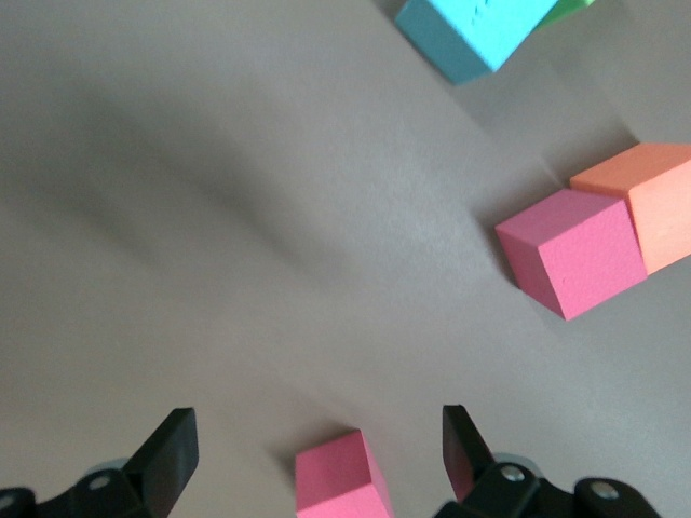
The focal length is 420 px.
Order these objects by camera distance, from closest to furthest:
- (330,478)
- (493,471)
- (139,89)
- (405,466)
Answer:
1. (493,471)
2. (139,89)
3. (330,478)
4. (405,466)

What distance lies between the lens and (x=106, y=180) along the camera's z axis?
0.274 meters

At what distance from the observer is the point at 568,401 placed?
35.6 cm

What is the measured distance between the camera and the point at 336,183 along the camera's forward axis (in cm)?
28.9

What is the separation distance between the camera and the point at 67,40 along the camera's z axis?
25.0 centimetres

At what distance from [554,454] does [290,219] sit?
31.2 cm

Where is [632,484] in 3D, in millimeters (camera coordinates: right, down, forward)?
(266, 209, 387)

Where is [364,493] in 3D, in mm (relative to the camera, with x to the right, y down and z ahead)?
(11, 164, 291)

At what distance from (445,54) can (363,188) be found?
0.098 meters

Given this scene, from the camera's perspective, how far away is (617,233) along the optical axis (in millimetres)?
256

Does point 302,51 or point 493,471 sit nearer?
point 493,471

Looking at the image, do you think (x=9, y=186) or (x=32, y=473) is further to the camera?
(x=32, y=473)

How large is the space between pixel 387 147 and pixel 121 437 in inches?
11.83

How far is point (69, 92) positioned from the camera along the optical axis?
0.846 ft

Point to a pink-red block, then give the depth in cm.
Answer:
(340, 481), 30.2 cm

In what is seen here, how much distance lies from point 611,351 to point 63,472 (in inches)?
17.96

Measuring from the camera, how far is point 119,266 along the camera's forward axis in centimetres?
29.0

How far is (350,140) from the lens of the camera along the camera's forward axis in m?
0.283
